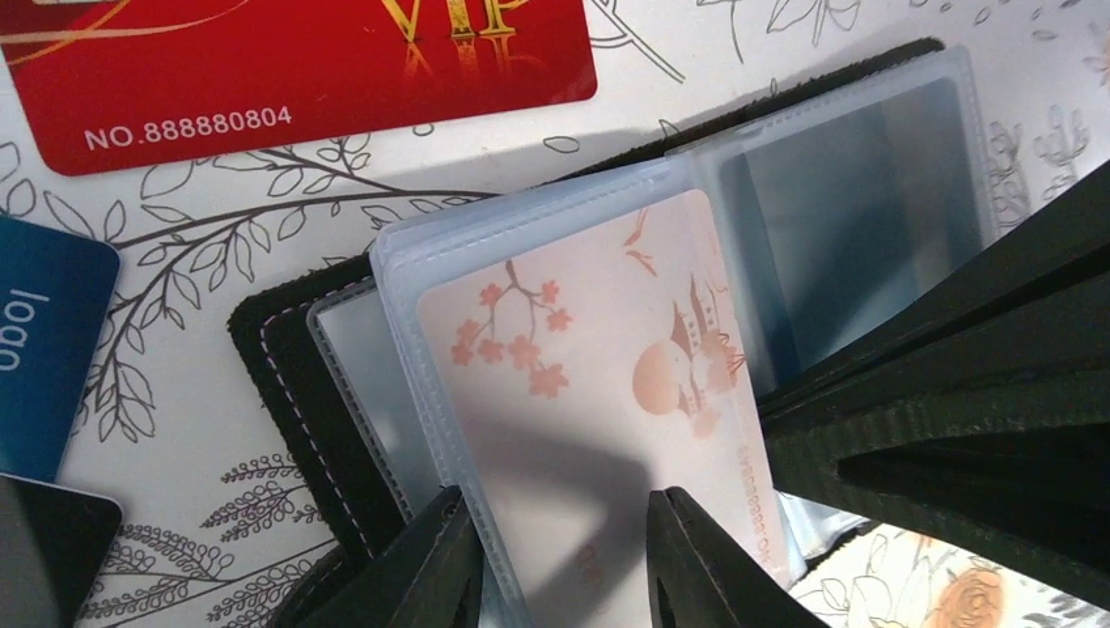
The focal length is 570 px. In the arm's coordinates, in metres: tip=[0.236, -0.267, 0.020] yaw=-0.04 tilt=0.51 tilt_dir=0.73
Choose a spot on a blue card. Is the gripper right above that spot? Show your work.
Blue card: pixel (59, 268)
Where the gripper would land: (568, 517)
Error right in the picture ≈ -0.072 m
Error up in the picture ≈ 0.042 m
Picture right, in the arm's axes = (cos(yaw), sin(yaw)) = (cos(-0.04), sin(-0.04)) = (0.999, -0.040)
Picture up, in the arm's axes = (-sin(yaw), cos(yaw)) = (0.040, 0.999)
Move = error right × picture right + error up × picture up = -0.072 × (0.999, -0.040) + 0.042 × (0.040, 0.999) = (-0.070, 0.045) m
Goal = tip + move = (0.236, -0.267) + (-0.070, 0.045) = (0.166, -0.222) m
Length of the move = √((-0.070)² + 0.045²) = 0.083 m
Lined up (within 0.02 m)? 0.083 ≥ 0.02, so no
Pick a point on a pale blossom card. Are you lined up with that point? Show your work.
Pale blossom card: pixel (584, 336)
Where the gripper would land: (568, 517)
Error right in the picture ≈ 0.001 m
Error up in the picture ≈ 0.031 m
Picture right, in the arm's axes = (cos(yaw), sin(yaw)) = (cos(-0.04), sin(-0.04)) = (0.999, -0.040)
Picture up, in the arm's axes = (-sin(yaw), cos(yaw)) = (0.040, 0.999)
Move = error right × picture right + error up × picture up = 0.001 × (0.999, -0.040) + 0.031 × (0.040, 0.999) = (0.002, 0.031) m
Goal = tip + move = (0.236, -0.267) + (0.002, 0.031) = (0.238, -0.236) m
Length of the move = √(0.002² + 0.031²) = 0.031 m
Lined up (within 0.02 m)? 0.031 ≥ 0.02, so no
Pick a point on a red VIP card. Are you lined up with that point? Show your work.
Red VIP card: pixel (160, 81)
Where the gripper would land: (568, 517)
Error right in the picture ≈ -0.058 m
Error up in the picture ≈ 0.070 m
Picture right, in the arm's axes = (cos(yaw), sin(yaw)) = (cos(-0.04), sin(-0.04)) = (0.999, -0.040)
Picture up, in the arm's axes = (-sin(yaw), cos(yaw)) = (0.040, 0.999)
Move = error right × picture right + error up × picture up = -0.058 × (0.999, -0.040) + 0.070 × (0.040, 0.999) = (-0.055, 0.072) m
Goal = tip + move = (0.236, -0.267) + (-0.055, 0.072) = (0.181, -0.195) m
Length of the move = √((-0.055)² + 0.072²) = 0.091 m
Lined up (within 0.02 m)? 0.091 ≥ 0.02, so no
